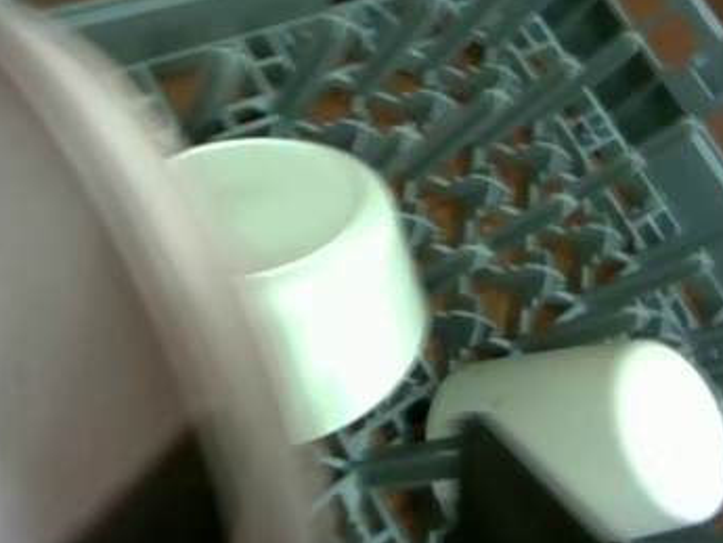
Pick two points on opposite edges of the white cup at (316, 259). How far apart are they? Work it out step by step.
Physical span: about 9.5 cm
Edge pixels: (264, 140), (378, 401)
Span in the image = sqrt((378 - 264)^2 + (401 - 140)^2) = 285 px
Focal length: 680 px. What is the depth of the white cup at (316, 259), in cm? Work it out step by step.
Distance from the camera = focal length * physical span / span in the image = 680 * 9.5 / 285 = 22.7 cm
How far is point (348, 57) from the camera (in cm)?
37.8
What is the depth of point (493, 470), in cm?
7.4
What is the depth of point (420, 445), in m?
0.259
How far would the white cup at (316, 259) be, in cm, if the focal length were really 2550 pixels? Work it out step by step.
Distance from the camera = focal length * physical span / span in the image = 2550 * 9.5 / 285 = 85.0 cm
